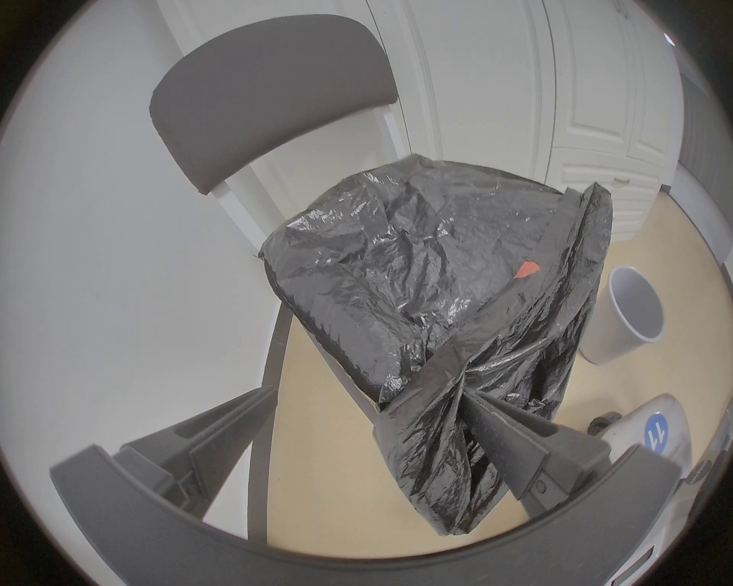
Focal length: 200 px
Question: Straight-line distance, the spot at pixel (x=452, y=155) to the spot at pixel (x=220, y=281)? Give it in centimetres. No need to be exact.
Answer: 75 centimetres.

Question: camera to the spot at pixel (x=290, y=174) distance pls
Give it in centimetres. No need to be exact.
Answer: 45 centimetres.

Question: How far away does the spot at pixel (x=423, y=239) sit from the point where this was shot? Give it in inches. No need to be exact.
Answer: 9 inches.

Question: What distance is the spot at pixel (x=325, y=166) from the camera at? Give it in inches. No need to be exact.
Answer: 17 inches.

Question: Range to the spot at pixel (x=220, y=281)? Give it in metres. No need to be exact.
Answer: 0.53 metres.

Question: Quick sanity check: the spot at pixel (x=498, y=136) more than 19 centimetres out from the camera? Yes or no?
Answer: Yes.

